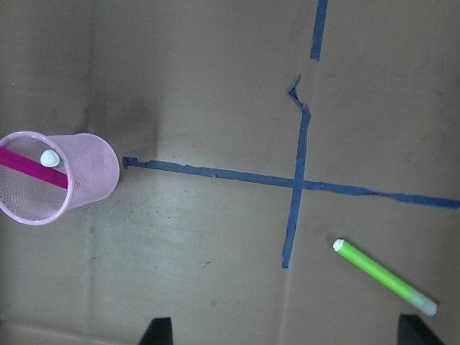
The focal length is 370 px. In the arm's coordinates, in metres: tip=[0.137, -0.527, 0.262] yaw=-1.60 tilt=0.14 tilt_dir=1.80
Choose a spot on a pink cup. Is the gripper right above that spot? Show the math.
Pink cup: pixel (34, 202)
Going straight down, the gripper lands at: (298, 212)
Gap right in the picture ≈ -0.272 m
Gap up in the picture ≈ 0.022 m
Picture right, in the arm's axes = (cos(yaw), sin(yaw)) = (cos(-1.60), sin(-1.60)) = (-0.029, -1.000)
Picture up, in the arm's axes = (-sin(yaw), cos(yaw)) = (1.000, -0.029)
Move = gap right × picture right + gap up × picture up = -0.272 × (-0.029, -1.000) + 0.022 × (1.000, -0.029) = (0.030, 0.271) m
New position = tip + move = (0.137, -0.527) + (0.030, 0.271) = (0.167, -0.256) m
Distance to move = √(0.030² + 0.271²) = 0.273 m
Lined up (within 0.02 m)? 0.273 ≥ 0.02, so no
